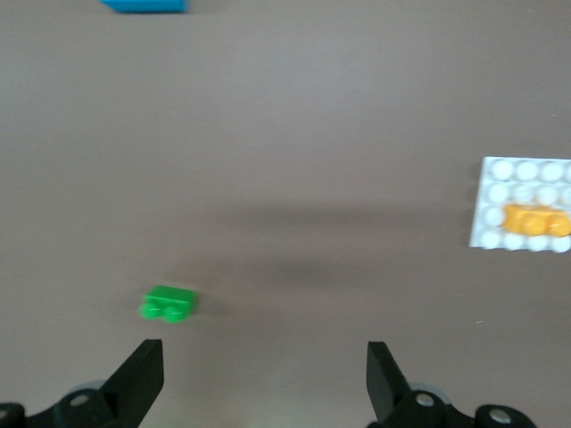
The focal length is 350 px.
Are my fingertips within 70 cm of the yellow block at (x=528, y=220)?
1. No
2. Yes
2. Yes
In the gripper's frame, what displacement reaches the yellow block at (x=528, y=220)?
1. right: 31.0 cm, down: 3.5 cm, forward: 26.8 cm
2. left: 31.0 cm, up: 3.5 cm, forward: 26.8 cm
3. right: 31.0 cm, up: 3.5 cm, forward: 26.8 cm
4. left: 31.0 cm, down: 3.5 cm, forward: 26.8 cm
3. right: 31.0 cm, up: 3.5 cm, forward: 26.8 cm
